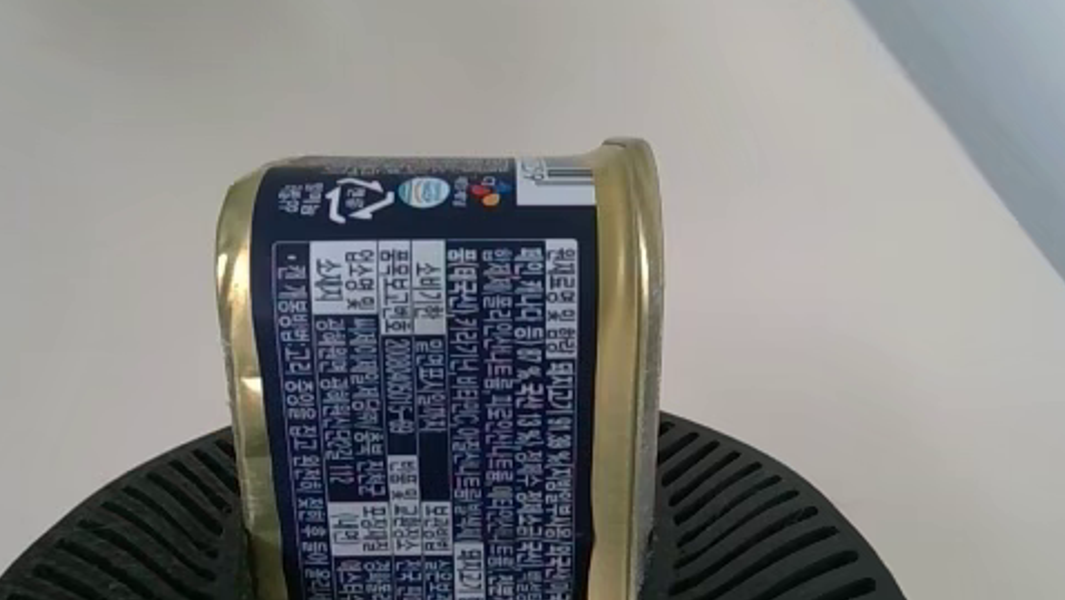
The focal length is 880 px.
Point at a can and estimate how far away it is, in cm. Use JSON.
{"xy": [442, 324], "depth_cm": 8.9}
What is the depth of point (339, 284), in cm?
8.8
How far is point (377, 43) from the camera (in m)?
0.34
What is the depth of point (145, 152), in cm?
31.3
